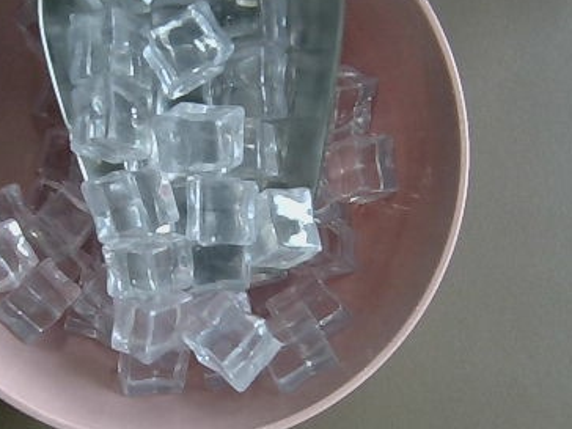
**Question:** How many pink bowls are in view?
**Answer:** There is one pink bowl in view.

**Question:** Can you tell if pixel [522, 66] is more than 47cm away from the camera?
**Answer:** No.

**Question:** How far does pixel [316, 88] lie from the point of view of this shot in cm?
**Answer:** Roughly 26.1cm.

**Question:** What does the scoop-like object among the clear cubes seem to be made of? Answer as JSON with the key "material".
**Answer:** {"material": "metal"}

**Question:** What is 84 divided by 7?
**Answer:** 84 divided by 7 is 12.

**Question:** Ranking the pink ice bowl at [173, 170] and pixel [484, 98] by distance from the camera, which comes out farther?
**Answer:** Pixel [484, 98].

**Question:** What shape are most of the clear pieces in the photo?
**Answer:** Most of the clear pieces are roughly cube-shaped.

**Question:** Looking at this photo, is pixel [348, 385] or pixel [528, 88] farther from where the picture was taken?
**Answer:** Pixel [528, 88].

